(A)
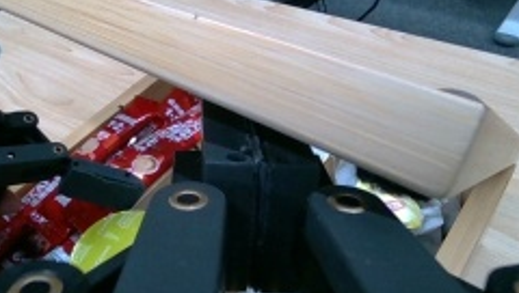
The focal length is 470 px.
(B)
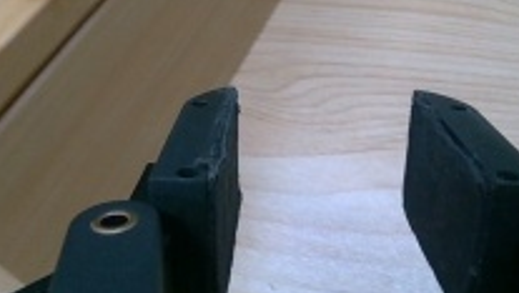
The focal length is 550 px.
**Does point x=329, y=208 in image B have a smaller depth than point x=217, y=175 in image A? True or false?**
false

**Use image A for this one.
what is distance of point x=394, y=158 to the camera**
~67 millimeters

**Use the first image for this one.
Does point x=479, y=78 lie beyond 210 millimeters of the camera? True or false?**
true

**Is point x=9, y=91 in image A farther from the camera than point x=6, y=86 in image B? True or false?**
true

